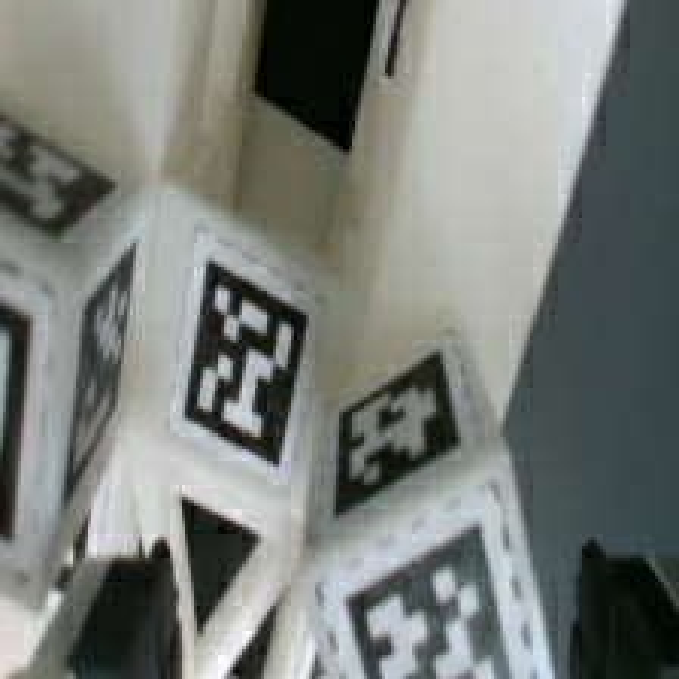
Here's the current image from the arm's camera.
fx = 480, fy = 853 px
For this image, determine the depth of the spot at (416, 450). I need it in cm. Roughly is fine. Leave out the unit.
7

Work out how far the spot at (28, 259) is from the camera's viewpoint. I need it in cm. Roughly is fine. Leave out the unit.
6

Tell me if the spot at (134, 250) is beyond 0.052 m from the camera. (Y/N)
Y

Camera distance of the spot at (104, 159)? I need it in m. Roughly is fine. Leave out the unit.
0.08

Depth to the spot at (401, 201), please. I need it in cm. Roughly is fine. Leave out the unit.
9

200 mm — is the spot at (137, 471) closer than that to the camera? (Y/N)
Y

